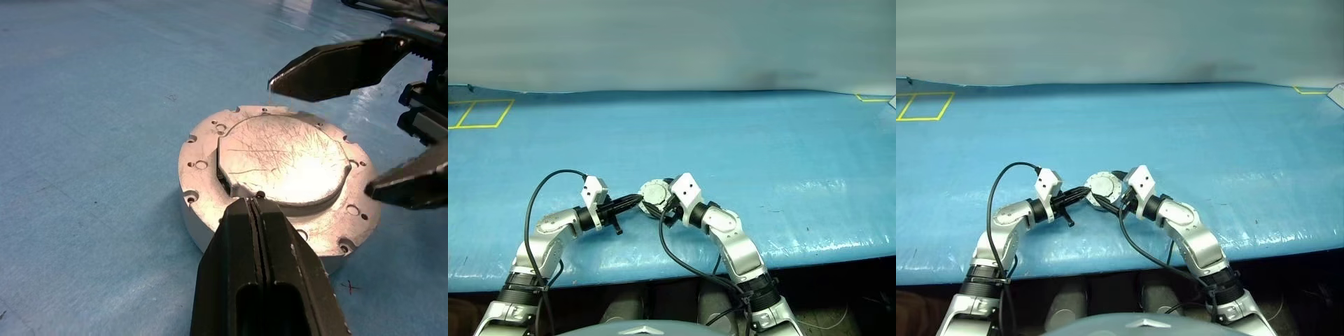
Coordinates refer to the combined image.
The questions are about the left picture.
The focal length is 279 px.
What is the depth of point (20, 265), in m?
0.108
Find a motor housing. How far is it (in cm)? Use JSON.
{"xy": [280, 183], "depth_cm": 11.0}
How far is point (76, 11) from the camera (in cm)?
33.0
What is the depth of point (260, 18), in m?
0.464
